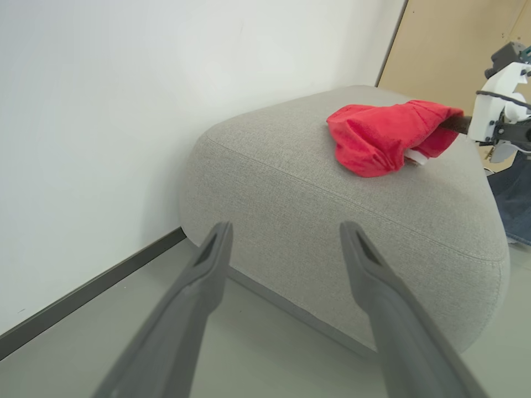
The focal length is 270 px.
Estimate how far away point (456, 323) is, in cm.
35.9
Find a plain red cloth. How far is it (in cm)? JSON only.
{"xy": [381, 139], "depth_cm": 36.8}
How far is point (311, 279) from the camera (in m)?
0.411
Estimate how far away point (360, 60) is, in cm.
111.4
